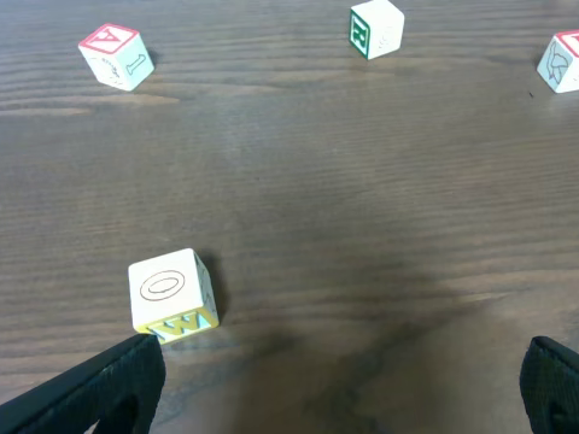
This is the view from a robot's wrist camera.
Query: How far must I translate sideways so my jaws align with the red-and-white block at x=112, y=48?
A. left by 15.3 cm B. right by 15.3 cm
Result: A. left by 15.3 cm
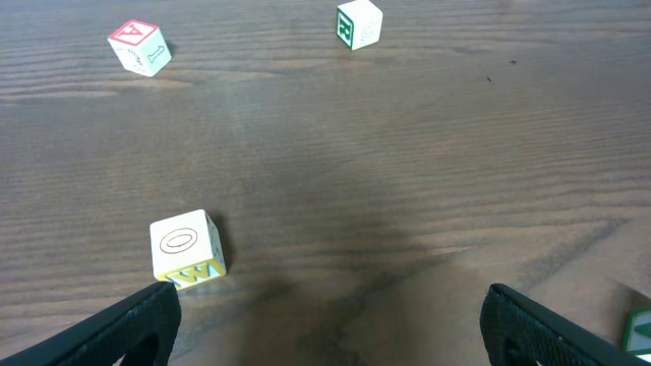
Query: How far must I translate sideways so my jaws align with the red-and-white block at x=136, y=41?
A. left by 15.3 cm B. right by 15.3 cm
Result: A. left by 15.3 cm
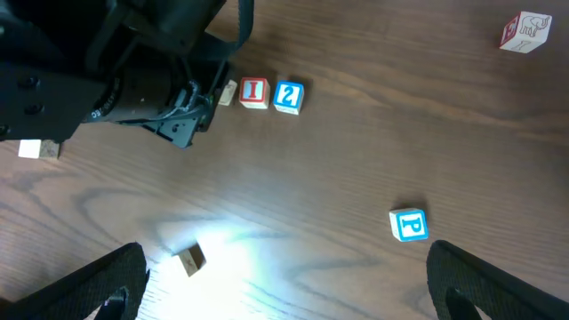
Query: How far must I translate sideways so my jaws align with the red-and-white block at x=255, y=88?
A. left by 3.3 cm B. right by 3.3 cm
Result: A. left by 3.3 cm
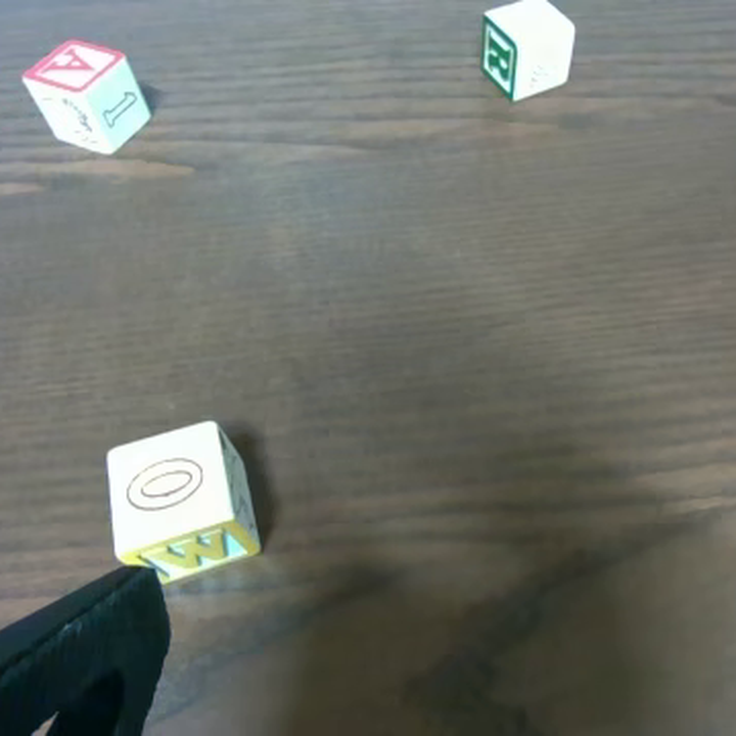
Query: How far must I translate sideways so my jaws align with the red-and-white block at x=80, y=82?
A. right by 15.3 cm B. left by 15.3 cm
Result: B. left by 15.3 cm
